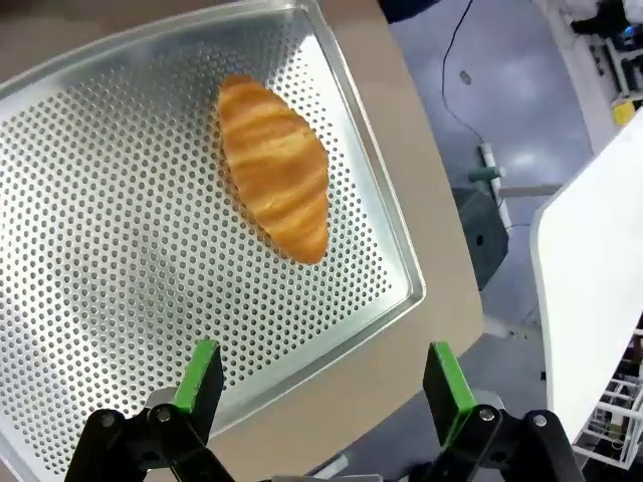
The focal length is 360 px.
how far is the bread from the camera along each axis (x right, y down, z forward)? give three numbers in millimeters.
[-31, -43, 229]
